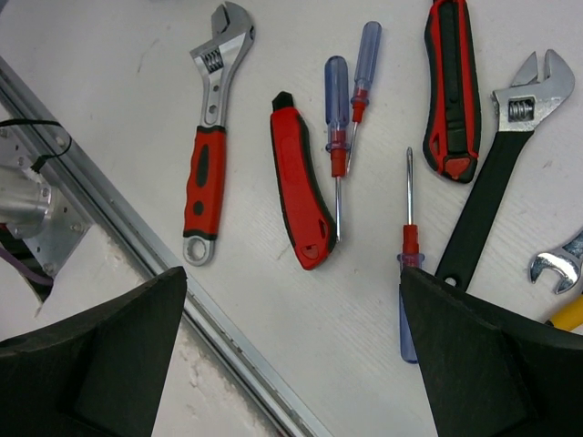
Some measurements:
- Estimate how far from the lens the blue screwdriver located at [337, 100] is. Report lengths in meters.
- 0.296 m
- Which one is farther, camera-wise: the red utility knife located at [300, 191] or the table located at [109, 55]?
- the table
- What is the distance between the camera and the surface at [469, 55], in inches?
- 10.3 in
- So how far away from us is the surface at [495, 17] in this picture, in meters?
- 0.272 m
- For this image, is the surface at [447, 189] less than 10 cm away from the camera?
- no
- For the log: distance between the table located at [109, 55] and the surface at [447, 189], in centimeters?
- 39.3 cm
